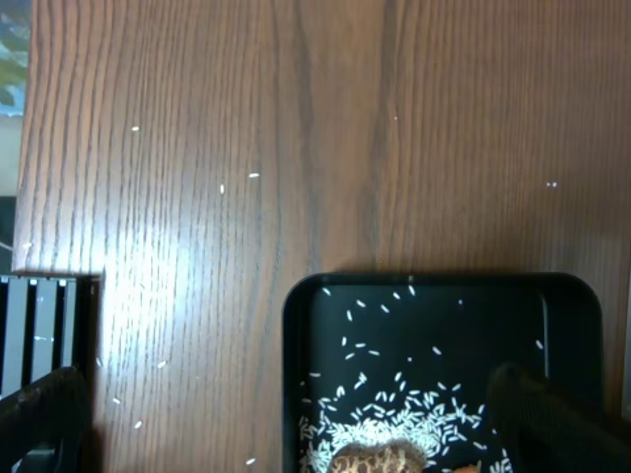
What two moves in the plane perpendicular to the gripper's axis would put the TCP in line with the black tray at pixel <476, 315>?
Right 13 cm, down 10 cm.
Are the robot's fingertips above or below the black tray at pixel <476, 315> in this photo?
Below.
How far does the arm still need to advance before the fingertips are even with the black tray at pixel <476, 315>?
16 cm.
